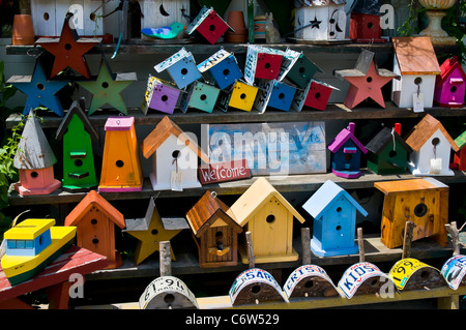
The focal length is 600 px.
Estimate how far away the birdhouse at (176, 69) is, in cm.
425.8
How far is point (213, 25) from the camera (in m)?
4.320
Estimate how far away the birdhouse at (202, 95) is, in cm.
436.3
